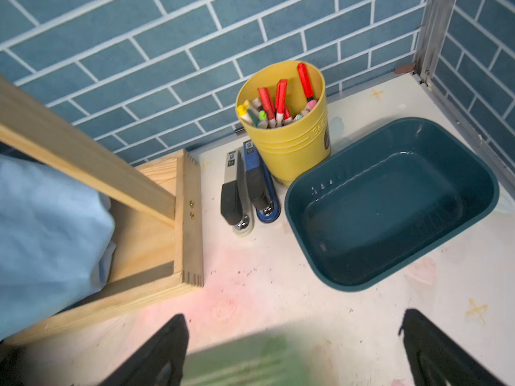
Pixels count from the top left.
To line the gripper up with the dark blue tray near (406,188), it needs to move eighteen centimetres right.
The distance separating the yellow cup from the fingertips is twenty-two centimetres.
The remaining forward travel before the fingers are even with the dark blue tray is twenty-six centimetres.
